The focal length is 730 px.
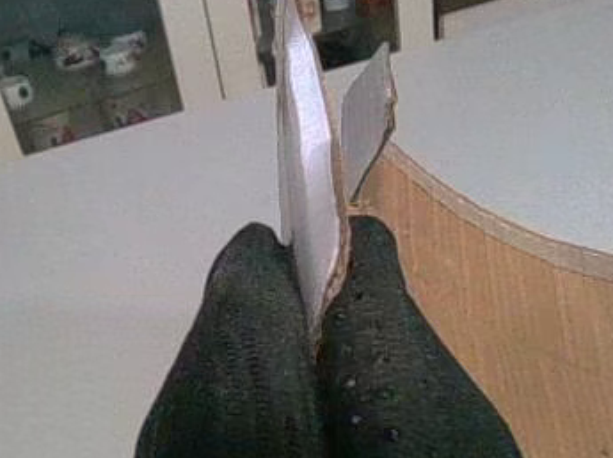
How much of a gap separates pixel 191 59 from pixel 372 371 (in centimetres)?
100.3

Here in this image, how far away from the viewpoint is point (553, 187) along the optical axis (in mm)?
435

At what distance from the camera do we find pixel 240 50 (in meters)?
1.046

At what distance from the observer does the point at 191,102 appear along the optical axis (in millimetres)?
1051

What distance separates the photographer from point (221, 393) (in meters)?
0.064

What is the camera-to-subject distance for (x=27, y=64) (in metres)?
0.963

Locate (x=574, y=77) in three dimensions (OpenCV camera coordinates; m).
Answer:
(0.199, -0.115, 0.565)

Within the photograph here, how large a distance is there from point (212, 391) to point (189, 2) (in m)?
0.991

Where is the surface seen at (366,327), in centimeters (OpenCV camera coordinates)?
(0.6, 0.9, 7.2)

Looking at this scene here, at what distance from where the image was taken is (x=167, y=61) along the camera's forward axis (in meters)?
1.034

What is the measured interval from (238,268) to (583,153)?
1.407 feet

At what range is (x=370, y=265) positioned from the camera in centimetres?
8.0

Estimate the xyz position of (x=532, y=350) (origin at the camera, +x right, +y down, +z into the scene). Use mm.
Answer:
(65, 35, 222)

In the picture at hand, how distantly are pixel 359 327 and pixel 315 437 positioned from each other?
0.013m

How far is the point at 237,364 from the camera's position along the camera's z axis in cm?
6.6

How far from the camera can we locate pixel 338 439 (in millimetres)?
64
